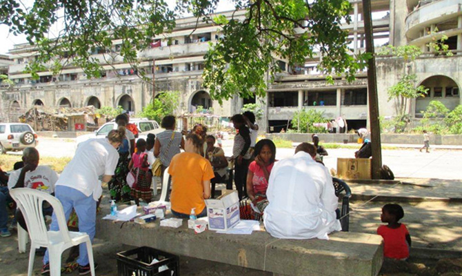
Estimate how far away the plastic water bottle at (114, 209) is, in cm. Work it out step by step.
Edges: (114, 200), (114, 215)
True size ≈ 19.1 cm
Apparent size = 215 - 200 = 15 px
Focal length ≈ 350 px
Distance from the camera = focal length · true size / apparent size = 350 · 19.1 / 15 = 445.7 cm
